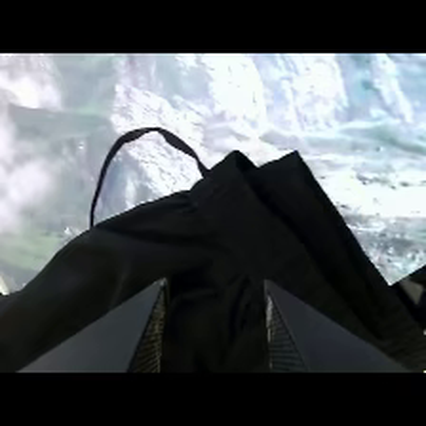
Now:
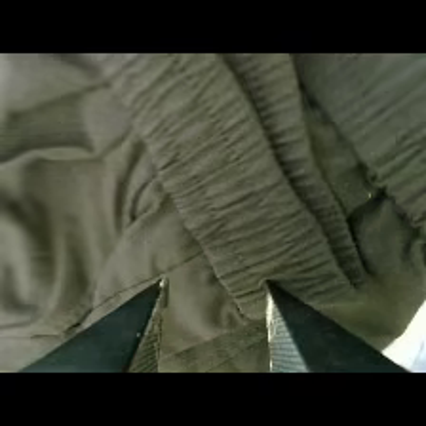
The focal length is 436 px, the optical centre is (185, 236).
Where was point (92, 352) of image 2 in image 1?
on the gripper
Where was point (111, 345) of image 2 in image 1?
on the gripper
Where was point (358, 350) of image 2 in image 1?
on the gripper
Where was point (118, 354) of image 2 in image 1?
on the gripper
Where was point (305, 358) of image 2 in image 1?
on the gripper
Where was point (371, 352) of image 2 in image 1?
on the gripper
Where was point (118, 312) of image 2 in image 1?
on the gripper
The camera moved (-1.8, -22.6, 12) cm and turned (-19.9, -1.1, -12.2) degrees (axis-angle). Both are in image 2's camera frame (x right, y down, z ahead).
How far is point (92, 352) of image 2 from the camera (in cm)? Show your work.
In image 1: it moves with the camera, so can't triangulate
Depth by eye ≈ 11.1 cm
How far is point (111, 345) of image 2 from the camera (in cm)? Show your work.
In image 1: it moves with the camera, so can't triangulate
Depth by eye ≈ 11.6 cm
